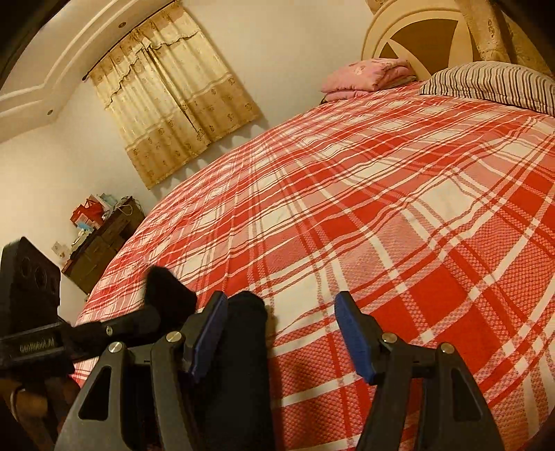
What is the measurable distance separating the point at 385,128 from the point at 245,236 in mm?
362

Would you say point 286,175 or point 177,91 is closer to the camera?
point 286,175

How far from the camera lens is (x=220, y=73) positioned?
155.8 cm

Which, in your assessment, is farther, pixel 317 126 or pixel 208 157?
pixel 208 157

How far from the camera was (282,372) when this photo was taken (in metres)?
0.131

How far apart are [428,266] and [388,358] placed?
9.2 cm

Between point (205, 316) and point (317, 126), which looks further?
point (317, 126)

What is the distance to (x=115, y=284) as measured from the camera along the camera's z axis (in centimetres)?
46.9

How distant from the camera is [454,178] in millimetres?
150

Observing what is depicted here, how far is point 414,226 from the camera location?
0.493ft

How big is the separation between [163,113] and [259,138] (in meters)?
1.395

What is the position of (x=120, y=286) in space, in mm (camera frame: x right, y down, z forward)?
(-411, 124, 434)

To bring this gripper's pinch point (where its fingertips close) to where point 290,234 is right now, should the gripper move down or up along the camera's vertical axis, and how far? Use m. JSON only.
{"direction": "up", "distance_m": 0.042}

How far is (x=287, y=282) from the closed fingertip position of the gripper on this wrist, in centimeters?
6.7

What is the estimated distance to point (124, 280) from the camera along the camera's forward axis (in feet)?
1.478

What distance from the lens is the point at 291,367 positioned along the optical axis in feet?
0.432

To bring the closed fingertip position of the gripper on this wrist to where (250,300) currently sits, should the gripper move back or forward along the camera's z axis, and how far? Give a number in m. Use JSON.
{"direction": "forward", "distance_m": 0.041}

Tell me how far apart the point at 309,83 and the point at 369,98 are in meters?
1.415

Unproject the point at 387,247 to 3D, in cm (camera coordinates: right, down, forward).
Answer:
(8.9, 0.7, 15.9)

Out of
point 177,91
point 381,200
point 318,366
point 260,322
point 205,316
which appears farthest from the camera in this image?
point 177,91

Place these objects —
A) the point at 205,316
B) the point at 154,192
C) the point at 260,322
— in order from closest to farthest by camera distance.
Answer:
the point at 205,316 < the point at 260,322 < the point at 154,192

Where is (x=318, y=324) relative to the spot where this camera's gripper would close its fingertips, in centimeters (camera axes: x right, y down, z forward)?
(2.9, 2.7, 1.8)

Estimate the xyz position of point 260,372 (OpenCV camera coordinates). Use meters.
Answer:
(-0.012, 0.090, 0.124)

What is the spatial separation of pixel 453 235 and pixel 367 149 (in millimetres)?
263

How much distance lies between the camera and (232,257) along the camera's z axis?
0.905 ft

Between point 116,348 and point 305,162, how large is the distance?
1.389 feet

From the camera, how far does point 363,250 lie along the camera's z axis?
0.576ft
